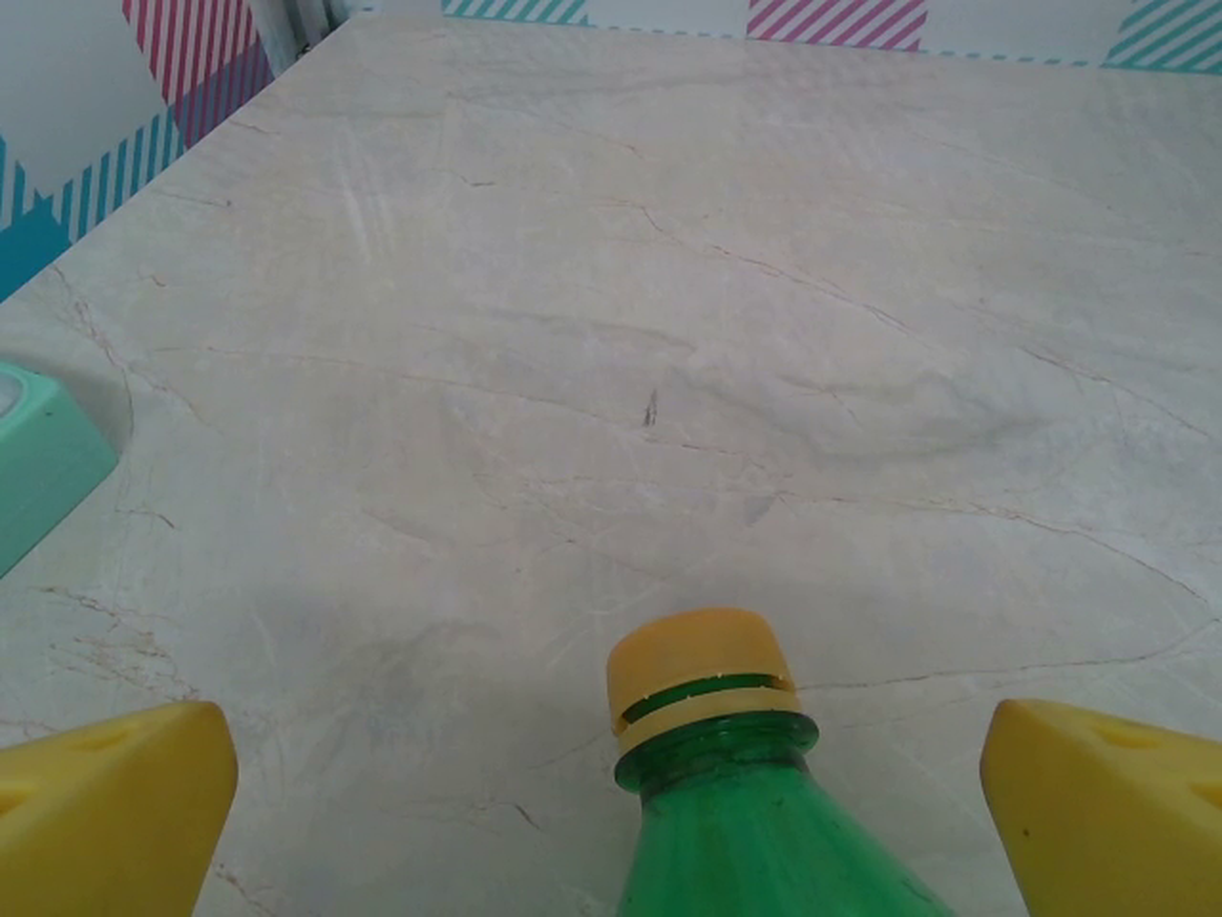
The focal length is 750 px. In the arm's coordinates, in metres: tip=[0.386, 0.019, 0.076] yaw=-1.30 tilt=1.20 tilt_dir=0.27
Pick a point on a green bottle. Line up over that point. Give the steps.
Green bottle: pixel (736, 812)
Spot straight below the gripper: (605, 869)
Offset right in the image ≈ 0.017 m
Offset up in the image ≈ -0.005 m, ignoring height (the point only appears above the landing spot because of the viewpoint)
Image right, in the arm's axes = (cos(yaw), sin(yaw)) = (cos(-1.30), sin(-1.30)) = (0.267, -0.964)
Image up, in the arm's axes = (-sin(yaw), cos(yaw)) = (0.964, 0.267)
Move = offset right * image right + offset up * image up = 0.017 * (0.267, -0.964) + (-0.005) * (0.964, 0.267) = (0.000, -0.018) m
Goal = tip + move = (0.386, 0.019) + (0.000, -0.018) = (0.386, 0.001) m
Length of the move = sqrt(0.000^2 + (-0.018)^2) = 0.018 m
Lined up to begin with (within 0.02 m)? 0.018 < 0.02, so yes
